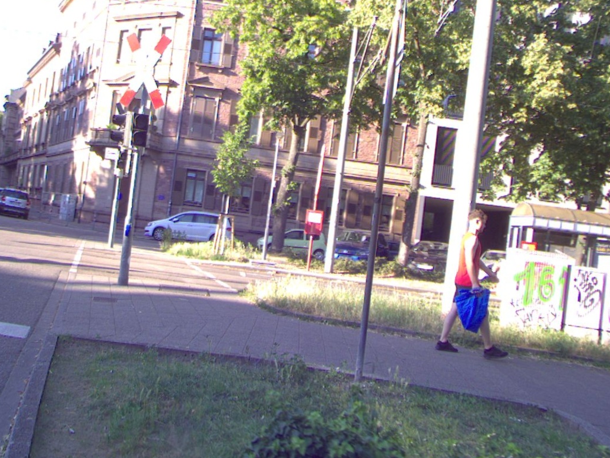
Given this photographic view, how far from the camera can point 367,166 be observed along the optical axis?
111ft

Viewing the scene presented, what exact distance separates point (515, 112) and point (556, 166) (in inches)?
107

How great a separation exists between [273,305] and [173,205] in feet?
78.5

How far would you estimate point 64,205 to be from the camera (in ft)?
118

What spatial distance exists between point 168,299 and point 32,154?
4987cm

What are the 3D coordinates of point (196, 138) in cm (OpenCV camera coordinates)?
(-609, -485, 3211)

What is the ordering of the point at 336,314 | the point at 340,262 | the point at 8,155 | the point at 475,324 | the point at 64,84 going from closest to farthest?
the point at 475,324 < the point at 336,314 < the point at 340,262 < the point at 64,84 < the point at 8,155

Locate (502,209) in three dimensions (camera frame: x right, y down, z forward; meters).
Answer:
(11.61, -1.14, 36.96)

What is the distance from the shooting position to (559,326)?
948 centimetres

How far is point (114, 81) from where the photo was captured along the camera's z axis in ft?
110

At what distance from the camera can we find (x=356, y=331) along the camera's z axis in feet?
27.9

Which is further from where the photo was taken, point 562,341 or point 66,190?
point 66,190

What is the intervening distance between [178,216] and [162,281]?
17673mm

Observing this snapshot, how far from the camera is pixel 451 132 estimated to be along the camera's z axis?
3462 centimetres

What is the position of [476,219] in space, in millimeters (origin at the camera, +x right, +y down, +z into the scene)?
(2192, -129, 7983)

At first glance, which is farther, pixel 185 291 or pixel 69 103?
pixel 69 103

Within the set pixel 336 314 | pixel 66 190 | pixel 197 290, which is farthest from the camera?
pixel 66 190

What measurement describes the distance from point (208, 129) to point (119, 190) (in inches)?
261

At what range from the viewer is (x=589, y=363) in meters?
8.72

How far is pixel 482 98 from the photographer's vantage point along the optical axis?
951cm

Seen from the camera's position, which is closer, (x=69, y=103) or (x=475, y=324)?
(x=475, y=324)

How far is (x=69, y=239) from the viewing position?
19.8 m

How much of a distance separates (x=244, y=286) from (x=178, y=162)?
2101 centimetres
